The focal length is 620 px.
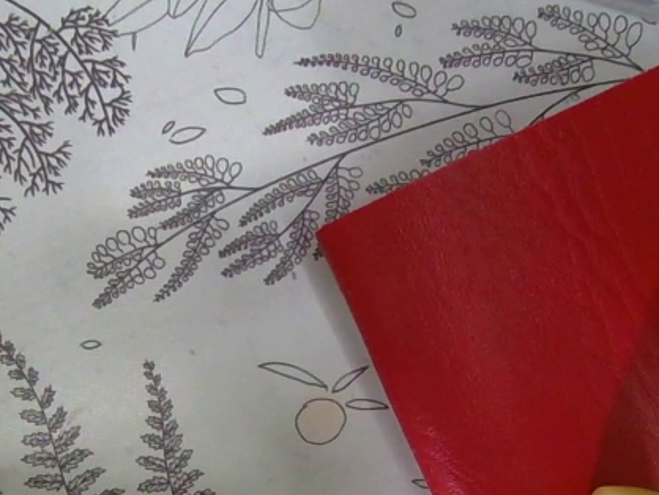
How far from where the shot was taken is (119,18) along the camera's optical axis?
0.108 meters

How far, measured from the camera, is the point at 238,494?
9.9 centimetres

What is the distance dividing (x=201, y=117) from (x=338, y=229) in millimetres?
32

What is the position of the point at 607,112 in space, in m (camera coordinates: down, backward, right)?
(-0.021, -0.101, 0.043)

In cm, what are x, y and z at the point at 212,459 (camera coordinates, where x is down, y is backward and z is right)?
(3.6, -9.9, -2.0)

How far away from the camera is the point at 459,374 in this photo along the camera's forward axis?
96mm

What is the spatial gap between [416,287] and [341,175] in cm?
2.5

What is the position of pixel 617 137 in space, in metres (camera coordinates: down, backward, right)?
(-0.017, -0.101, 0.044)

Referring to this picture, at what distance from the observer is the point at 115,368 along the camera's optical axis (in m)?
0.099

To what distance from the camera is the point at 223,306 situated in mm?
103

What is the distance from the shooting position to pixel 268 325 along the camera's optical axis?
0.340 feet

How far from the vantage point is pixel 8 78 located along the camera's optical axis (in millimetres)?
104

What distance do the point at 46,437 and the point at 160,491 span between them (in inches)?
0.83

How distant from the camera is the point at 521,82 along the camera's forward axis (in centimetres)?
11.6

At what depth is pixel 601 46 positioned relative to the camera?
0.389 feet

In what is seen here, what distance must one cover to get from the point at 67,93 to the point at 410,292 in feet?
0.222

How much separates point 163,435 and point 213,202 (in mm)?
41
